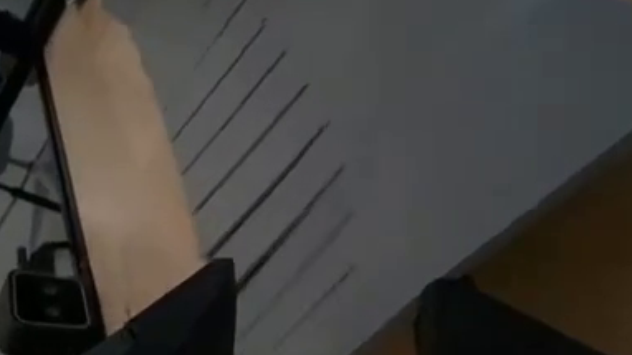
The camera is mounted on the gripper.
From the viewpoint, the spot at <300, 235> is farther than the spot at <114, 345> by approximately 0.153 m.
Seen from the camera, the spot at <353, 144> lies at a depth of 0.218 m.
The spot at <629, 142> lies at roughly 0.148 m from the camera.
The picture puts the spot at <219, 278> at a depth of 0.093 m.
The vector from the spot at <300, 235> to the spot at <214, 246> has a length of 0.060 m.
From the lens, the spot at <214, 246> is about 0.261 m away.
